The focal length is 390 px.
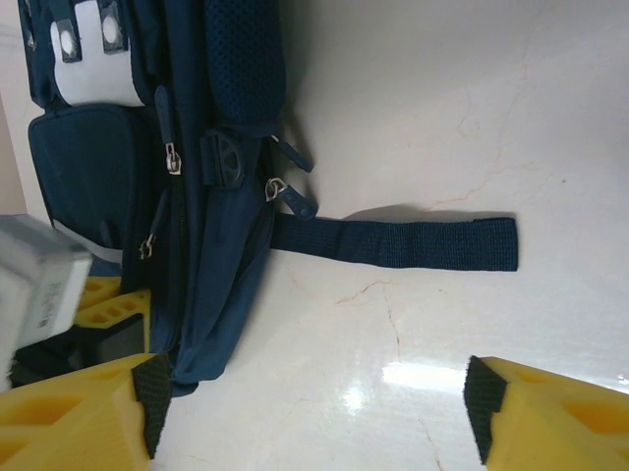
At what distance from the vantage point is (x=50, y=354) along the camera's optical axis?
17.7 cm

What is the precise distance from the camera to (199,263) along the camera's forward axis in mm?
225

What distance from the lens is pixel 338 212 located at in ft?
0.759

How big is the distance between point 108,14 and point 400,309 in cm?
23.4

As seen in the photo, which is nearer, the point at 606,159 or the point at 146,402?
the point at 146,402

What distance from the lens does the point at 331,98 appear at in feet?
0.727

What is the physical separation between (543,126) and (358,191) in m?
0.095

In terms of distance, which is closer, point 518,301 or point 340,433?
point 518,301

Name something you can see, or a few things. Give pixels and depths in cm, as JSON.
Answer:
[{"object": "black strap", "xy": [393, 242], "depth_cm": 20.7}]

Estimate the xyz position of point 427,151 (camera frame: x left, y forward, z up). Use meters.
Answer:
(-0.057, 0.191, 0.042)

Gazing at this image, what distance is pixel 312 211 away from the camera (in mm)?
239

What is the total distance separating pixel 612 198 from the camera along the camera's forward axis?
14.7 centimetres

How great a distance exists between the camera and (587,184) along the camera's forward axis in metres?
0.151

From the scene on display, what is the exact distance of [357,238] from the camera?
22.2cm

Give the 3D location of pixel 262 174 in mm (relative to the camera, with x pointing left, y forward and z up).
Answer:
(27, 209, 33)

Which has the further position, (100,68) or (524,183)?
(100,68)

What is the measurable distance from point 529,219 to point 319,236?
11.6 centimetres

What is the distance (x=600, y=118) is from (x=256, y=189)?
15.2 centimetres
